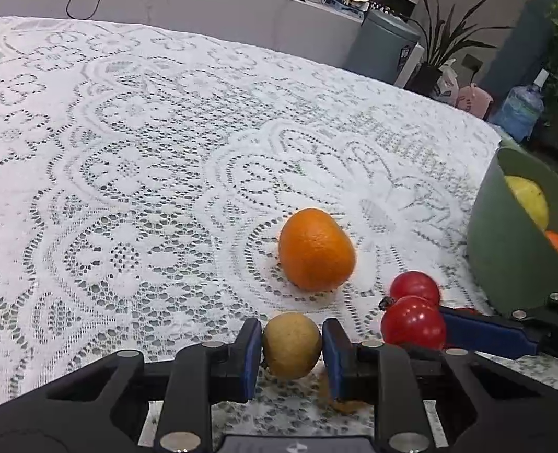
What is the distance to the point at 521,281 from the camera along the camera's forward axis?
218mm

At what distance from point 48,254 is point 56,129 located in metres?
0.114

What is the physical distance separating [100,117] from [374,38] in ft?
4.950

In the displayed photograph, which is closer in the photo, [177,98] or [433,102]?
[177,98]

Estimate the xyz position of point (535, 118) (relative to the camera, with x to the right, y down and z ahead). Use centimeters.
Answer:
(167.6, -72.2, 209.1)

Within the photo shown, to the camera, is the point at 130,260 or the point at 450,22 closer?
the point at 130,260

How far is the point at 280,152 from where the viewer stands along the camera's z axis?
30.9cm

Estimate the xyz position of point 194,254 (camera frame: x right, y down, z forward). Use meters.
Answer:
(-0.045, 0.015, 0.206)

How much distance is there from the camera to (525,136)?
2186 millimetres

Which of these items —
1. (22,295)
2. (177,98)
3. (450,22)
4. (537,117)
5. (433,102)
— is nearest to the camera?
(22,295)

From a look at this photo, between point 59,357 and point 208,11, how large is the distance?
63.31 inches

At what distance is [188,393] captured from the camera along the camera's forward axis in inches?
3.10

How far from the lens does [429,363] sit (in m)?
0.094

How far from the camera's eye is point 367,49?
1.532 meters

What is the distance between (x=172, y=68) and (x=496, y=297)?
354 mm

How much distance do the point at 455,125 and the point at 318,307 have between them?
0.480 meters

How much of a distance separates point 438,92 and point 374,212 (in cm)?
206.3

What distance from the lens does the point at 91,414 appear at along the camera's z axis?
0.207 ft

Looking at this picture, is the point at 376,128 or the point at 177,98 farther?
the point at 376,128

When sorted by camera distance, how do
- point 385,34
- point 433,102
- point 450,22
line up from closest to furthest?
1. point 433,102
2. point 385,34
3. point 450,22

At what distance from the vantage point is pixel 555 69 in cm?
204.8

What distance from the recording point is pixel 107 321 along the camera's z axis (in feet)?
0.526

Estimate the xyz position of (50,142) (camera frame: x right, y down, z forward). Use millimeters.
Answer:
(-155, -57, 227)
